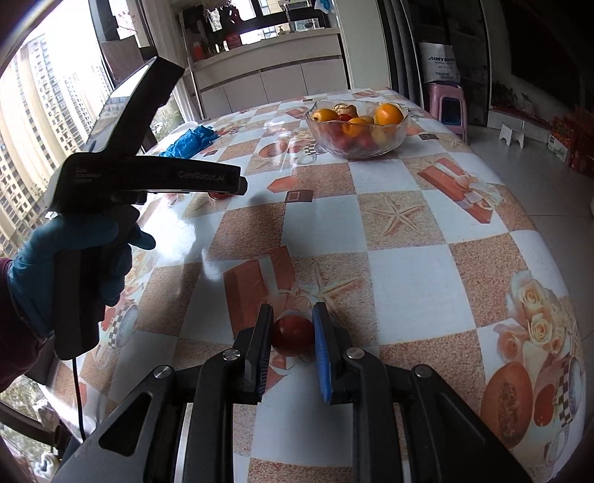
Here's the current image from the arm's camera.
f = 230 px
**Question:** As seen in the photo, which lies farther from the camera: the point at x=298, y=333 or the point at x=237, y=348?
**Answer:** The farther one is the point at x=298, y=333.

**Question:** In this photo, does the point at x=185, y=207 lie less than 0.2 metres from the point the shot was taken from? (Y/N)
**Answer:** N

**Question:** distance camera the point at x=243, y=309
**Answer:** Looks like 0.144 metres.

**Question:** How far off is the point at x=361, y=385 from whoever took this picture?
**Answer:** Estimated at 0.061 metres.

